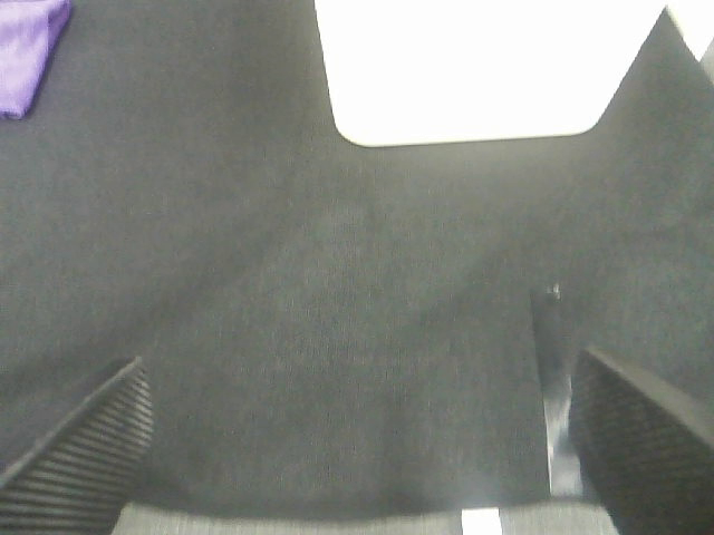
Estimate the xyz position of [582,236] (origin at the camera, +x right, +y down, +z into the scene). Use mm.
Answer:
(164, -8, 408)

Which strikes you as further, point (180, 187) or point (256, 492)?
point (180, 187)

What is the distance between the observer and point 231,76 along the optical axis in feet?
1.649

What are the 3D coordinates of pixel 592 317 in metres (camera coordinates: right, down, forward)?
(0.156, 0.046, 0.372)

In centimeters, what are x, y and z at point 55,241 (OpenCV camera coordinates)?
(-21.7, -0.5, 40.6)

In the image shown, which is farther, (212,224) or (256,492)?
(212,224)

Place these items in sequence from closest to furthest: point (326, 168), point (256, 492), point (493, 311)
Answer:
point (256, 492)
point (493, 311)
point (326, 168)

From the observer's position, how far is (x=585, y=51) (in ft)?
1.246

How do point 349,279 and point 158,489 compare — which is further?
point 349,279

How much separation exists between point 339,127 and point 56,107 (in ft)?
0.806

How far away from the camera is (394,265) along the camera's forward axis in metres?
0.395

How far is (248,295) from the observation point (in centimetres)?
38.1

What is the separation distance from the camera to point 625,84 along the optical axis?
49.6 cm

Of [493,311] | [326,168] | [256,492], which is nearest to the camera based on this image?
[256,492]

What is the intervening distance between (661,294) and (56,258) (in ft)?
1.374

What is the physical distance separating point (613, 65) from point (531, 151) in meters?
0.087

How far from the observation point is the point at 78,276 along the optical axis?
1.278 feet

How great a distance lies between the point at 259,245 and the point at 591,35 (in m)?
0.265

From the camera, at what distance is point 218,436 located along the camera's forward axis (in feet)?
1.086

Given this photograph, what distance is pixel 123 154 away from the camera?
0.452 m

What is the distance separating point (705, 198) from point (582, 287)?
132 millimetres

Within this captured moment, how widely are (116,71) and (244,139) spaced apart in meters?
0.148

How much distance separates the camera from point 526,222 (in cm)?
41.5
